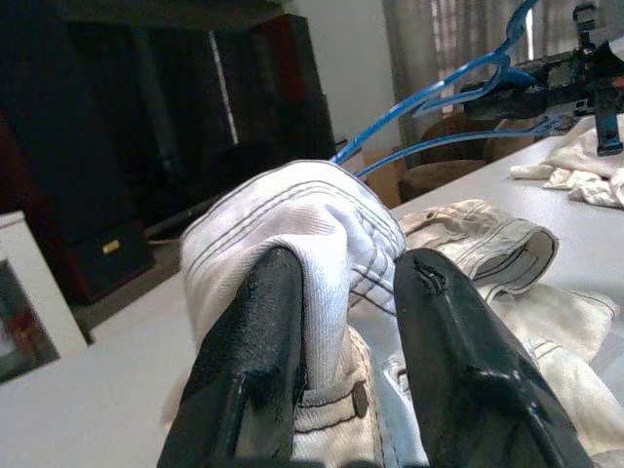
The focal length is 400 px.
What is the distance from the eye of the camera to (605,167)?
2.269 feet

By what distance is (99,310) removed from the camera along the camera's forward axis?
1.015 m

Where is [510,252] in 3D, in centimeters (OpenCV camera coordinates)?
(18.6, 1.8, 38.0)

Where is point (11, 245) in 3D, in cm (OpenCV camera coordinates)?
(-64.9, 2.5, 84.2)

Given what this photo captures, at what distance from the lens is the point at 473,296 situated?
0.073 meters

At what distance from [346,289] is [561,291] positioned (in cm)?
37.6

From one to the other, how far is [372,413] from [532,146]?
1.099m

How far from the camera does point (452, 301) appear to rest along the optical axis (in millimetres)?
71

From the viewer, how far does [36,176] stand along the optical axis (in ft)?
3.014

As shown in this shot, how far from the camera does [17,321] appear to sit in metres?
0.883

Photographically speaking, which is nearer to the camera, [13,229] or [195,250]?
[195,250]

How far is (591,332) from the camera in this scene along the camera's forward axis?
13.33 inches

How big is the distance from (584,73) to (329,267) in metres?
0.309

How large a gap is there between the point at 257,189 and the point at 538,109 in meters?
0.282

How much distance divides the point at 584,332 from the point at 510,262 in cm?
8.4

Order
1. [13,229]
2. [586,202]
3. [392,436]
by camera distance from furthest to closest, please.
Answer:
1. [13,229]
2. [586,202]
3. [392,436]

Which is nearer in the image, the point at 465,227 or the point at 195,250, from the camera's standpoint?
the point at 195,250

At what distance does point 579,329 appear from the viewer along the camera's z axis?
13.59 inches

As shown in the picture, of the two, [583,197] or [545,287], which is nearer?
[545,287]

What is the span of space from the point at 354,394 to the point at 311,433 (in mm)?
13

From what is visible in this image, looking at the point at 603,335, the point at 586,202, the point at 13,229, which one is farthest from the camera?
the point at 13,229

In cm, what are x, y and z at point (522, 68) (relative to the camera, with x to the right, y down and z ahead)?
(16.4, -13.1, 31.5)

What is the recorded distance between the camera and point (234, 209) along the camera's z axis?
12.8 centimetres
